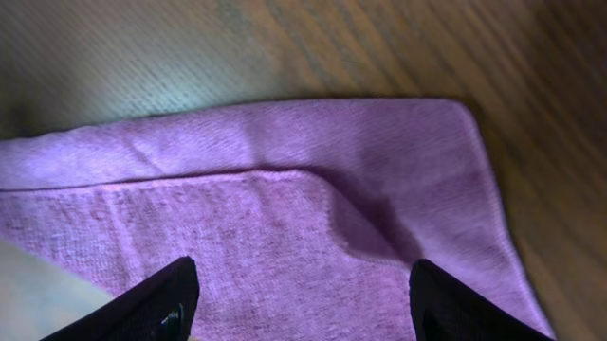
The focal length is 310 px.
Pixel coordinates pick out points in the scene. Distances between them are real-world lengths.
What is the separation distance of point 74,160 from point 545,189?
26.0 centimetres

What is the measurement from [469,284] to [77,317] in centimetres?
25.3

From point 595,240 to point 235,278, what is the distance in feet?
0.670

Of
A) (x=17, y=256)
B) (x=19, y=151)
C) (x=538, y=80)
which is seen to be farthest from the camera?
(x=17, y=256)

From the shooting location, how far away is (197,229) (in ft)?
0.595

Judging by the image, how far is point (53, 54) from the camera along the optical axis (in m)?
0.166

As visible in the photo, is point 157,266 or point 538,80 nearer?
point 538,80

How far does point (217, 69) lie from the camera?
0.162m

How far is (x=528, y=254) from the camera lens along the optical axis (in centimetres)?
17.3

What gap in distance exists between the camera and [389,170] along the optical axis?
160 millimetres

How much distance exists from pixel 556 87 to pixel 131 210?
0.237 meters

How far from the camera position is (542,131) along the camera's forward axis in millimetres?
157

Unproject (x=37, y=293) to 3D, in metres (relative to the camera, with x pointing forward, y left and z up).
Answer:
(0.204, 0.176, -0.083)

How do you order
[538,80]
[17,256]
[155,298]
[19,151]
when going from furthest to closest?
1. [17,256]
2. [19,151]
3. [538,80]
4. [155,298]

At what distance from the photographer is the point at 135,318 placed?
62mm

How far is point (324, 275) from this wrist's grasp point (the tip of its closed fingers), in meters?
0.093

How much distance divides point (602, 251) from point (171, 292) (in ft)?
0.724

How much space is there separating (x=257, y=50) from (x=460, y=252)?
6.16 inches

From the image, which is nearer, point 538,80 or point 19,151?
point 538,80

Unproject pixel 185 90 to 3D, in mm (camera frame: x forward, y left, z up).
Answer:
(166, 62, 42)

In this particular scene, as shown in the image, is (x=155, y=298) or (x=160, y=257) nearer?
(x=155, y=298)

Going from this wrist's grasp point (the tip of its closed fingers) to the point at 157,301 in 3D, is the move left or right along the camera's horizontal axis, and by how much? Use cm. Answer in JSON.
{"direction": "left", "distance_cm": 3.3}

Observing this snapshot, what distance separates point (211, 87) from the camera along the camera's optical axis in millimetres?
164

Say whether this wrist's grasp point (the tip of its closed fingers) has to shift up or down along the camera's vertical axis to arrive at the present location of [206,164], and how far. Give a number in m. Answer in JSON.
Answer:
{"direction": "up", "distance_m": 0.037}

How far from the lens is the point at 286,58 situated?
15.8 centimetres

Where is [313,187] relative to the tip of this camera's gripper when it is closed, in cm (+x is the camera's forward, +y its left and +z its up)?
(6.6, -0.7, 2.5)

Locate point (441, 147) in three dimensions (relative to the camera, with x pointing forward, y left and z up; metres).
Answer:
(0.155, -0.071, 0.011)
